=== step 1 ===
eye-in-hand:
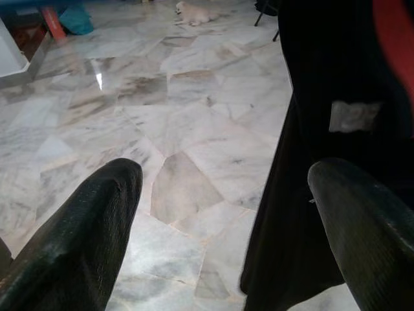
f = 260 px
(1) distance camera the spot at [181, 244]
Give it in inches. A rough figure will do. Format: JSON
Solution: {"value_in": 33}
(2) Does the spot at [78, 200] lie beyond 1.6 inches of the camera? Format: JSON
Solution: {"value": true}
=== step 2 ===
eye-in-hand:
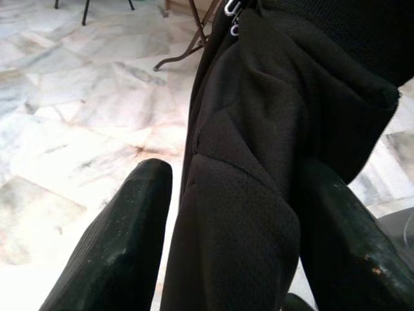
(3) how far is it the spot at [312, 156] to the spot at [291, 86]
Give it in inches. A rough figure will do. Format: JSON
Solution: {"value_in": 1}
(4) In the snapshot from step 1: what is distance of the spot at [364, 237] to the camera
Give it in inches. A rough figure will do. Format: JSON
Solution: {"value_in": 3}
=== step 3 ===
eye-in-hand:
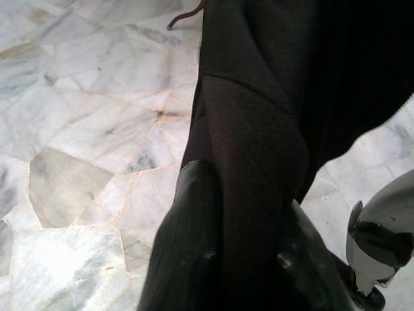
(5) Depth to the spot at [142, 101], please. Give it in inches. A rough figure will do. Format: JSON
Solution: {"value_in": 43}
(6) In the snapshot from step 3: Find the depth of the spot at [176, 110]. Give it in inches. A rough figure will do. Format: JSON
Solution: {"value_in": 42}
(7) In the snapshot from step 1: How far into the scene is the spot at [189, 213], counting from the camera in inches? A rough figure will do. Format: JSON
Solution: {"value_in": 36}
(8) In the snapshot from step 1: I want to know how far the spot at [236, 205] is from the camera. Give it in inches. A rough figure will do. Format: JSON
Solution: {"value_in": 36}
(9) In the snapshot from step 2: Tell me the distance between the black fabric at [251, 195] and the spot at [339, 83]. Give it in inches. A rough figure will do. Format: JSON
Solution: {"value_in": 2}
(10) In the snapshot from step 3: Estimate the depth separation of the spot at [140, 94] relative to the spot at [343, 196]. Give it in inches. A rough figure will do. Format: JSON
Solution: {"value_in": 10}
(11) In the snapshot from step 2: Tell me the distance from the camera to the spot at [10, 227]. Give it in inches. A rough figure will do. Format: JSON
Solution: {"value_in": 32}
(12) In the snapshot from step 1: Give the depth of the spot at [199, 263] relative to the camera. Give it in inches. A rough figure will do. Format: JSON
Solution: {"value_in": 31}
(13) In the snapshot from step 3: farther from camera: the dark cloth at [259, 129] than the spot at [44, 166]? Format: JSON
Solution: {"value": false}
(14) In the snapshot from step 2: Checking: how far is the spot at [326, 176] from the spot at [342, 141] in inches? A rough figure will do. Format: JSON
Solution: {"value_in": 1}
